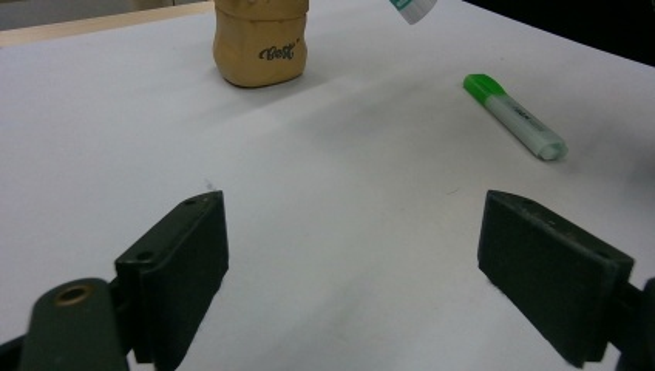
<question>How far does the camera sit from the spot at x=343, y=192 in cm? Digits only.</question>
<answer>22.3</answer>
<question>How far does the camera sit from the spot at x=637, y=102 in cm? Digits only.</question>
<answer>36.4</answer>
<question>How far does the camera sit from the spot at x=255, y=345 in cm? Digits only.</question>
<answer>15.0</answer>
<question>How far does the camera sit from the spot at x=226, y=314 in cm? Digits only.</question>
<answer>15.9</answer>
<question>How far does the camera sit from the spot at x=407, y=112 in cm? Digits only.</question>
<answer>30.0</answer>
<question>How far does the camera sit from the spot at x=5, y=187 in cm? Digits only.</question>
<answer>19.6</answer>
